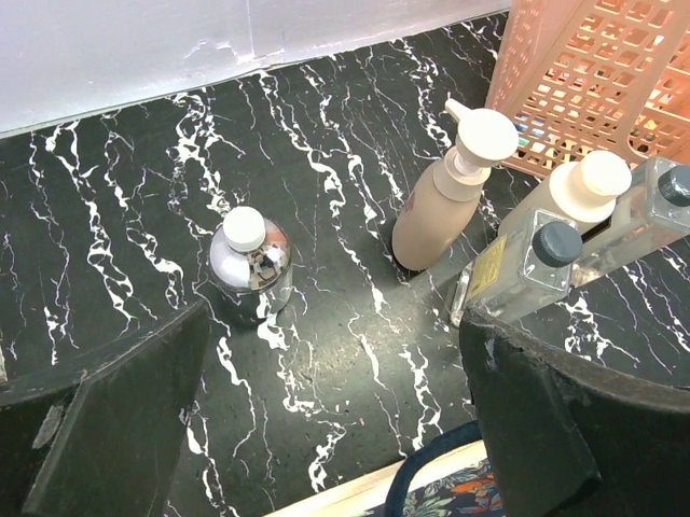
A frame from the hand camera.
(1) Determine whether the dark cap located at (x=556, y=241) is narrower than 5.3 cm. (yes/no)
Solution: Yes.
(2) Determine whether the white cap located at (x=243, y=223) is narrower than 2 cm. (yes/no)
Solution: No.
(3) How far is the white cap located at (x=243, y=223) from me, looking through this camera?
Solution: ~31.9 cm.
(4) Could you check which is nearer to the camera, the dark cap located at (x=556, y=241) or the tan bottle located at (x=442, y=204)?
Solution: The dark cap.
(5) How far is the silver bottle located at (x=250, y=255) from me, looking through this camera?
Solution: ~34.3 cm.
